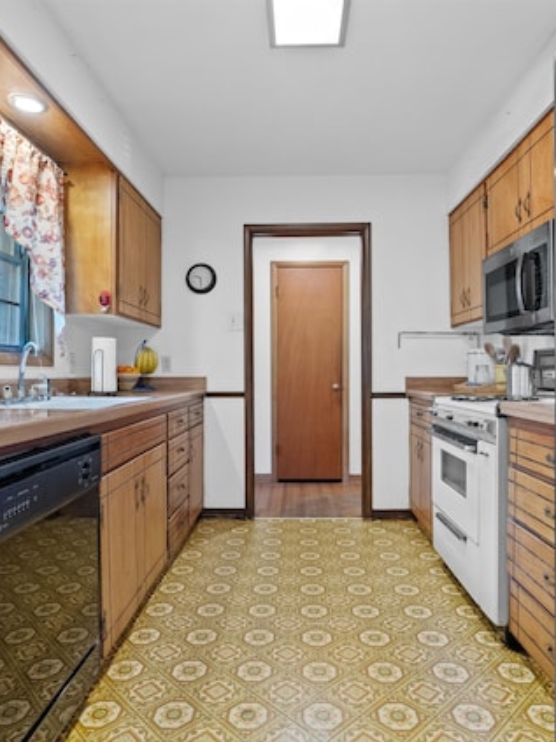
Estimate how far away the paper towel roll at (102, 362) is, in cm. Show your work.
Opposite edges: (104, 336), (104, 395)
Real size ~ 34.5 cm
Apparent size = 395 - 336 = 59 px
Focal length ~ 520 px
Depth = focal length * real size / apparent size = 520 * 34.5 / 59 = 304.1 cm
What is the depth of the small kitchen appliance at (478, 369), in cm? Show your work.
Opposite edges: (480, 348), (480, 385)
Real size ~ 24.4 cm
Apparent size = 385 - 348 = 37 px
Depth = focal length * real size / apparent size = 520 * 24.4 / 37 = 342.9 cm
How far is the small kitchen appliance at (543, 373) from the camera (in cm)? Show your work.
Opposite edges: (543, 349), (544, 392)
Real size ~ 23.1 cm
Apparent size = sqrt((544 - 543)**2 + (392 - 349)**2) = 43 px
Depth = focal length * real size / apparent size = 520 * 23.1 / 43 = 279.3 cm
